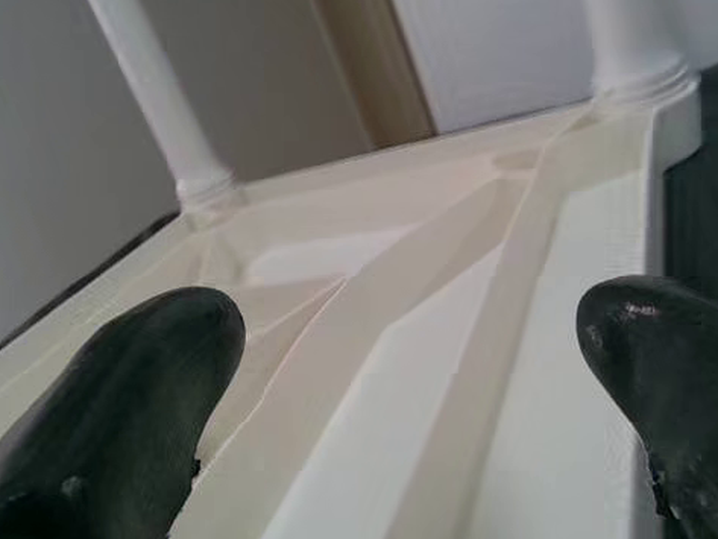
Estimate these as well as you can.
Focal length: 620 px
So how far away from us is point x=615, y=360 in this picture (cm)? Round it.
~9 centimetres

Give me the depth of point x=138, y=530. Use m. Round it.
~0.07 metres

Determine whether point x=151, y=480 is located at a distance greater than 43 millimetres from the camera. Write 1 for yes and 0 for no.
1

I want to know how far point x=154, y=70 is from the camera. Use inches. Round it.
~21 inches

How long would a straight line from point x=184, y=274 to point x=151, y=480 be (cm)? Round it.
~36 centimetres

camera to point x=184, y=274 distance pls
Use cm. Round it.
~42 centimetres

